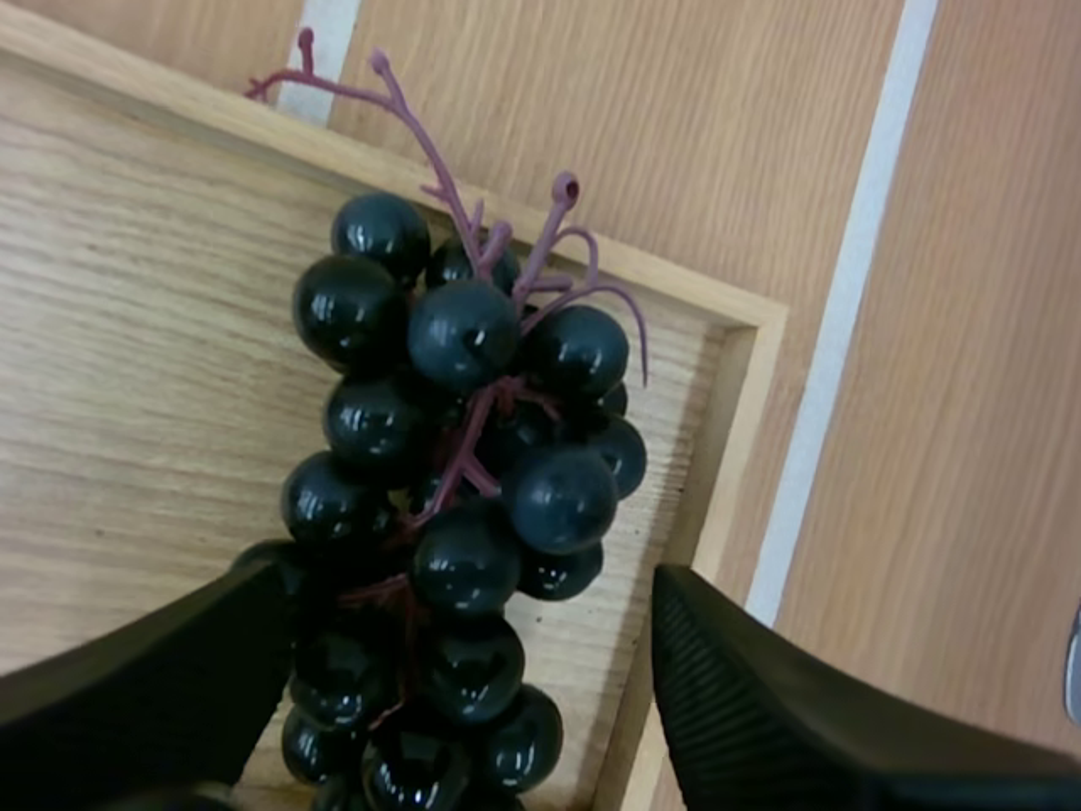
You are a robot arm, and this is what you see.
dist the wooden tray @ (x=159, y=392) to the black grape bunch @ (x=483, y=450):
75 mm.
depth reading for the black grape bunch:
138 mm.
